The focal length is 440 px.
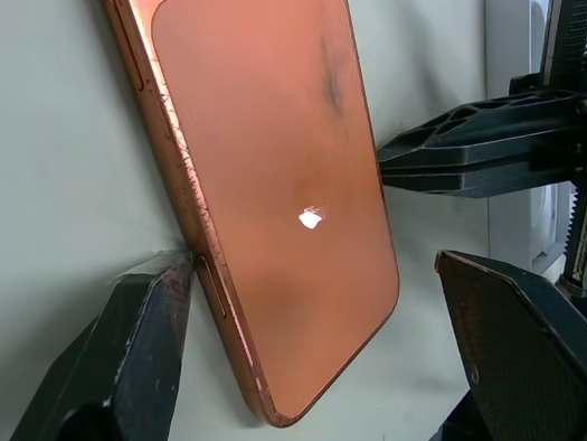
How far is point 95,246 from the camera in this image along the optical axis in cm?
8.6

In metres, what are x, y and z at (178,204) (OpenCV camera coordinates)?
(-0.025, -0.004, 0.095)

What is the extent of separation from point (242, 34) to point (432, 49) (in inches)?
4.59

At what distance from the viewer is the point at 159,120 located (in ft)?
0.28

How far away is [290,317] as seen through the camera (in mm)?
113

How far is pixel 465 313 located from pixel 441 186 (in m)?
0.06

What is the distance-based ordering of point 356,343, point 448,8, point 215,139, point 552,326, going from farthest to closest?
point 448,8 > point 356,343 > point 215,139 > point 552,326

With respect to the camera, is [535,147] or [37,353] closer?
[37,353]

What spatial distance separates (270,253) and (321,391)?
46 millimetres

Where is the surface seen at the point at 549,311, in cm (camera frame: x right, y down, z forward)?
(4.0, 1.4, 7.0)

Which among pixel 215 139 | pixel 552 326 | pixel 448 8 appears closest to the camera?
pixel 552 326

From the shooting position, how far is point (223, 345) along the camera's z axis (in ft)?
0.36

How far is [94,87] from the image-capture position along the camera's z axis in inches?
3.31

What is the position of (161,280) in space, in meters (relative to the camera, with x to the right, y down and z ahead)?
(-0.023, 0.010, 0.075)

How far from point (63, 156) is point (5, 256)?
0.02 m

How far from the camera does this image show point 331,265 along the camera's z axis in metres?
0.13

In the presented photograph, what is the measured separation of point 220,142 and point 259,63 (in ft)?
0.07

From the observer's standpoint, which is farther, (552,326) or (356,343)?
(356,343)

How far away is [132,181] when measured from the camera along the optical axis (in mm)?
91

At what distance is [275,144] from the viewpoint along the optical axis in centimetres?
10.7

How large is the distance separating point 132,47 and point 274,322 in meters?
0.07

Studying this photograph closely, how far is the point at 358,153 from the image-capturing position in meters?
0.13
